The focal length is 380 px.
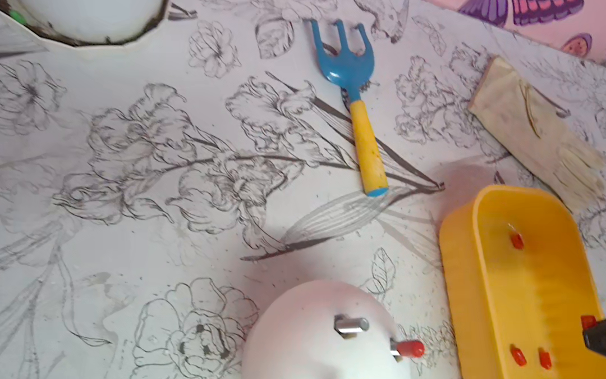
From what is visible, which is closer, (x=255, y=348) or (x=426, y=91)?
(x=255, y=348)

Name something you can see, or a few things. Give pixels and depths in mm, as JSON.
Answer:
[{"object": "dome", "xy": [296, 357], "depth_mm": 237}]

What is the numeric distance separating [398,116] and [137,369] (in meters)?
0.383

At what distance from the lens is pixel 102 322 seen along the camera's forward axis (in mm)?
280

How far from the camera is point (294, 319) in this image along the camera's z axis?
0.257m

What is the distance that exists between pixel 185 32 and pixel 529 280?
489 mm

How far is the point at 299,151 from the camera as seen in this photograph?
0.404m

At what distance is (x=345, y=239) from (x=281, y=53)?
0.693 feet

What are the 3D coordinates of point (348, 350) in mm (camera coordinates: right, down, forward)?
(28, 93, 231)

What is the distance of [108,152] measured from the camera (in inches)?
12.71

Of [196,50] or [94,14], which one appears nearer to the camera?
[94,14]

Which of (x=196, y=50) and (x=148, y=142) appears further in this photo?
(x=196, y=50)

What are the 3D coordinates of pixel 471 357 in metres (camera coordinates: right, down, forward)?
(0.170, 0.161, 0.384)

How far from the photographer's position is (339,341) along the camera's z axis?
0.234 meters

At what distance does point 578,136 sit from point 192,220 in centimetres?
63.0

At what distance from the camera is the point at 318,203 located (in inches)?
15.42

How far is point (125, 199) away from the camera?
316 millimetres

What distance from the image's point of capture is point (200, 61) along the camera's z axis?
39.0 centimetres
